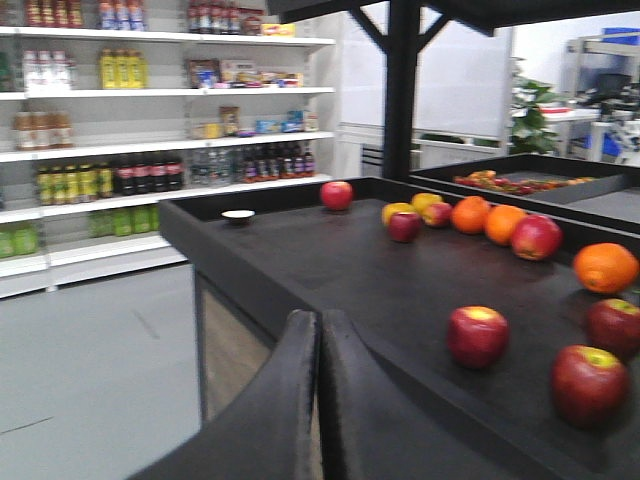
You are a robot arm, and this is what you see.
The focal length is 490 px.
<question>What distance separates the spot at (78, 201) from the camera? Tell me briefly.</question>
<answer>The distance between the lens and the spot at (78, 201) is 2.772 metres.</answer>
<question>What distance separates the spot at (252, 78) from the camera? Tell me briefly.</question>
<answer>The distance between the lens and the spot at (252, 78) is 3.255 metres.</answer>
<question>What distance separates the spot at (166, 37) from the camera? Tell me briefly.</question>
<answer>The distance between the lens and the spot at (166, 37) is 2.784 metres.</answer>
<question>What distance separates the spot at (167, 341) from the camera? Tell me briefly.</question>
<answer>The distance between the lens and the spot at (167, 341) is 2.122 metres.</answer>
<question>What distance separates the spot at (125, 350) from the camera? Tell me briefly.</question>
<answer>The distance between the lens and the spot at (125, 350) is 2.059 metres.</answer>
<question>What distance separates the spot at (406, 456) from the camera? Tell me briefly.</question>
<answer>The distance between the lens and the spot at (406, 456) is 0.063 metres.</answer>
